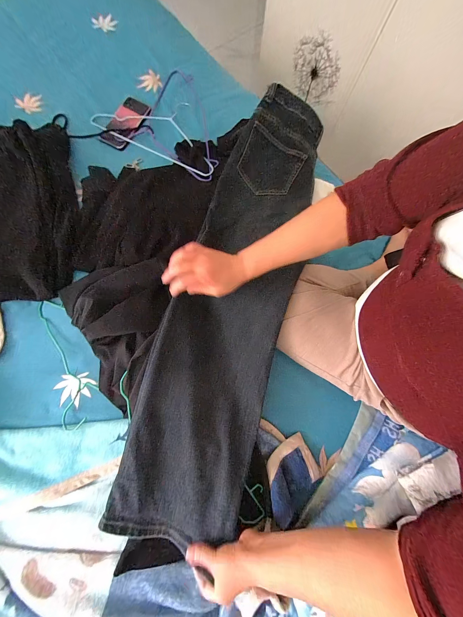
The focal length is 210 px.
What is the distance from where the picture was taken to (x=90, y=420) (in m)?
0.436

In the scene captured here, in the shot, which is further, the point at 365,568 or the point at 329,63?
the point at 329,63

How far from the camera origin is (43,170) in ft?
1.627

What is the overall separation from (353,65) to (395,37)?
13.9cm

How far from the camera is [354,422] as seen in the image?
477mm

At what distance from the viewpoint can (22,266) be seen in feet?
1.567

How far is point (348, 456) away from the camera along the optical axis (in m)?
0.443

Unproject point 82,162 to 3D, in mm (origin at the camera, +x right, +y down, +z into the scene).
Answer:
(-391, -385, 548)

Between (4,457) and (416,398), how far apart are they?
0.760 metres

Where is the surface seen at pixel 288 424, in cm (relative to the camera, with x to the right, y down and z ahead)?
(12.9, 26.0, 46.7)

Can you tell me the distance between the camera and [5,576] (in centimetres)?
36.9

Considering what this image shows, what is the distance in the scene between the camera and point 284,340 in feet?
1.409

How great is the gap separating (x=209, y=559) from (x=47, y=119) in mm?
1076

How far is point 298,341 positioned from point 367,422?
0.260 m

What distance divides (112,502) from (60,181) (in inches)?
27.85

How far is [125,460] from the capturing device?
37.8 cm

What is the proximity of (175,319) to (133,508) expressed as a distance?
0.345 metres

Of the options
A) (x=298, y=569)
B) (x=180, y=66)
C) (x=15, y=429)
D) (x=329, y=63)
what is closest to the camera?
(x=298, y=569)

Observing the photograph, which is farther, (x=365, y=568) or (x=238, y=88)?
(x=238, y=88)

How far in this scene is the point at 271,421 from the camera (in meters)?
0.464

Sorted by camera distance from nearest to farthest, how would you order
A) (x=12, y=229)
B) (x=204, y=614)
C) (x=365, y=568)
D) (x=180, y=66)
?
(x=365, y=568) → (x=204, y=614) → (x=12, y=229) → (x=180, y=66)

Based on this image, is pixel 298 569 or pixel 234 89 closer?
pixel 298 569

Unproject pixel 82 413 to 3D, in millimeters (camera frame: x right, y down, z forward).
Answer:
(-312, 221, 437)
